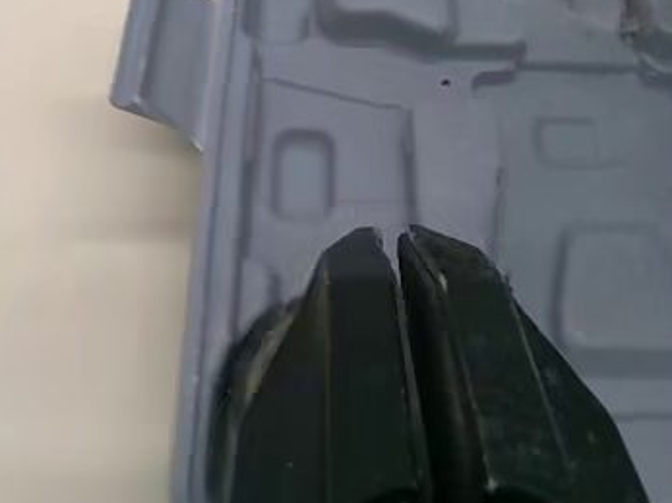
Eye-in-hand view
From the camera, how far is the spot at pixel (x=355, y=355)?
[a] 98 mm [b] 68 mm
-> b
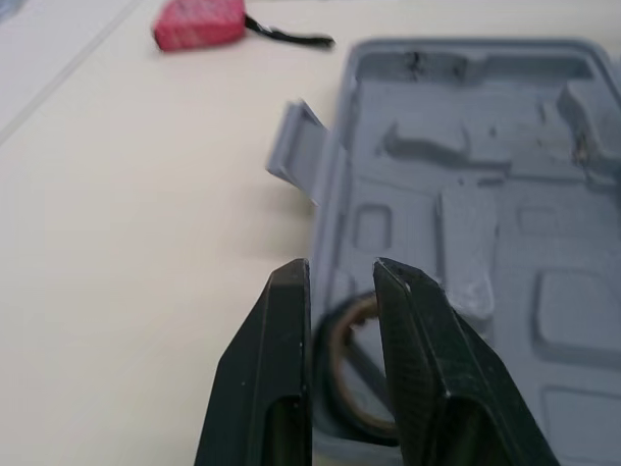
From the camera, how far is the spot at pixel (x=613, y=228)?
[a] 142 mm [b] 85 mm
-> a
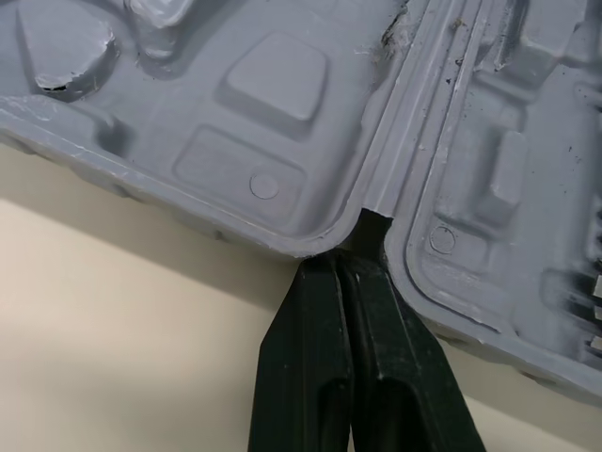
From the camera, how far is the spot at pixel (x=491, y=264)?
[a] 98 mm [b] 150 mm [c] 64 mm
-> a
